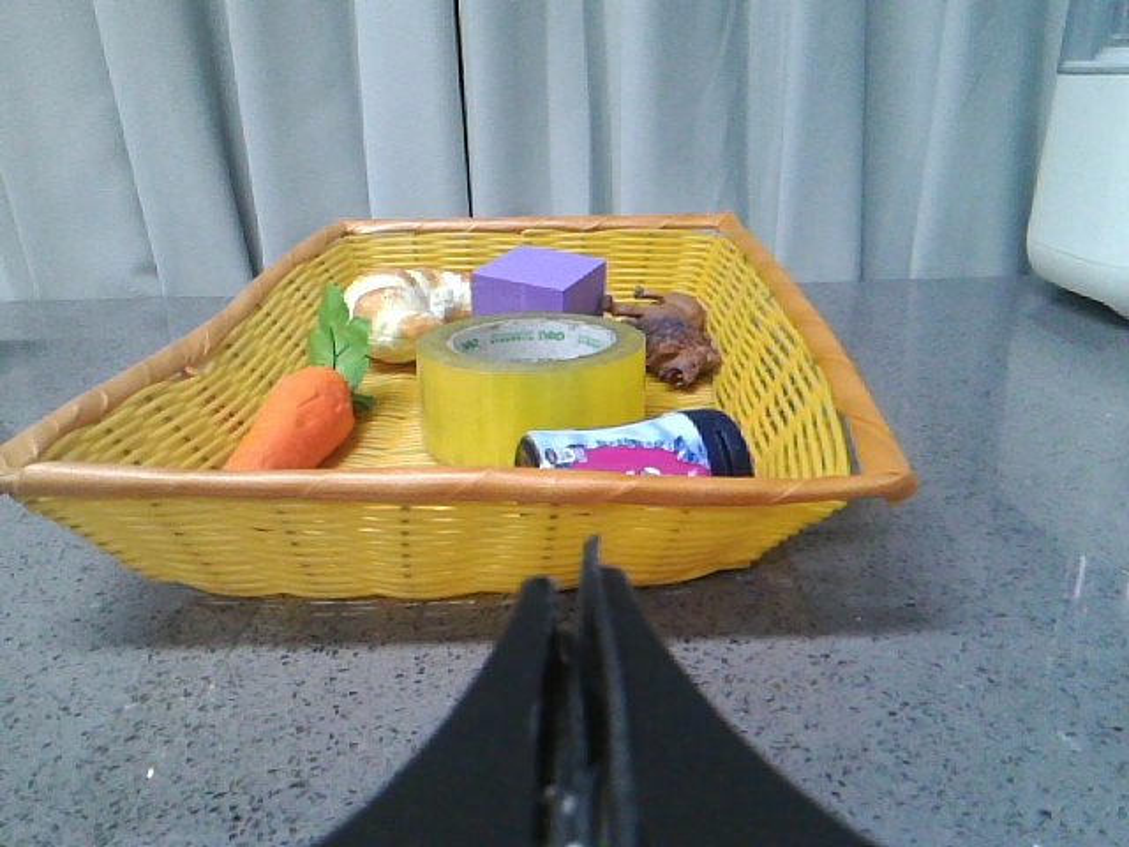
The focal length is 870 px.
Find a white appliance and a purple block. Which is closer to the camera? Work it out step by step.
White appliance: at (1087, 149), depth ≈ 58.2 cm
Purple block: at (538, 277), depth ≈ 48.8 cm
Compare the depths: 48.8 < 58.2
Answer: purple block
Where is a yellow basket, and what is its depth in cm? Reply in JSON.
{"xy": [443, 521], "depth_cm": 26.6}
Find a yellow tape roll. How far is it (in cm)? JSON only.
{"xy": [531, 385], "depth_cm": 37.0}
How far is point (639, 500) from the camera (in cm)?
25.6
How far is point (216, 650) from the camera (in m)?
0.292
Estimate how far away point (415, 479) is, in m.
0.256
